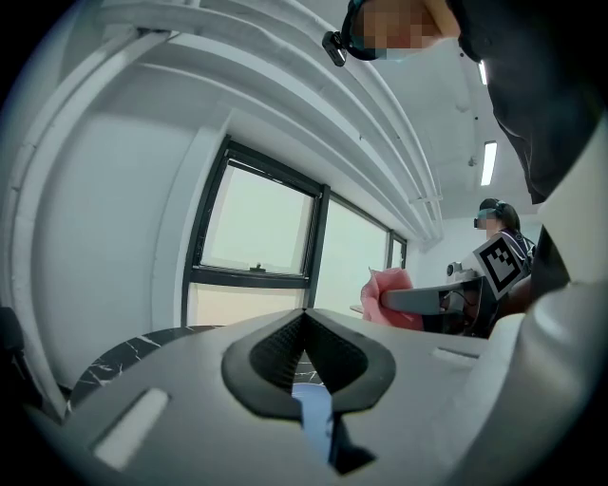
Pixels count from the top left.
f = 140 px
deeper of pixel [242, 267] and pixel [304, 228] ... pixel [304, 228]
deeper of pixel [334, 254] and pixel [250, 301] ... pixel [334, 254]
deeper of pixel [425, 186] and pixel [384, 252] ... pixel [384, 252]
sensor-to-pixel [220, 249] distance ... 0.87 meters
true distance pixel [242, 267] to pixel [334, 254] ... 0.89 meters
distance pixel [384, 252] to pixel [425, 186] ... 1.26 meters
